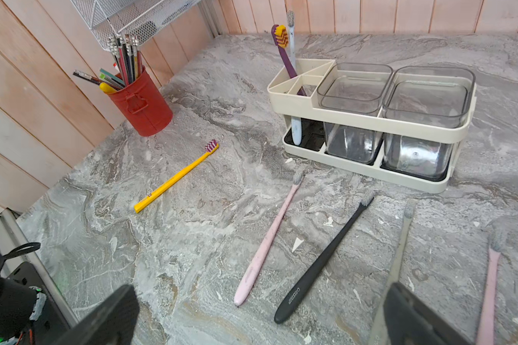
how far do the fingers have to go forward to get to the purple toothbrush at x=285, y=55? 29.6 centimetres
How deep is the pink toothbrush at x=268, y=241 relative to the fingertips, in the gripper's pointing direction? 19.1 centimetres
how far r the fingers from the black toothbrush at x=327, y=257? 22.8 centimetres
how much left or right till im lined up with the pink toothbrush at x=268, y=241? Right by 0.5 centimetres
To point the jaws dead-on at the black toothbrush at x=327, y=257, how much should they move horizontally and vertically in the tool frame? Right by 7.4 centimetres, down by 14.8 centimetres
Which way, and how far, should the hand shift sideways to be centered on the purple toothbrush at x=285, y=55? Right by 2.7 centimetres
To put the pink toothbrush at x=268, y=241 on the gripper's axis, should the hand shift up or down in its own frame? Down
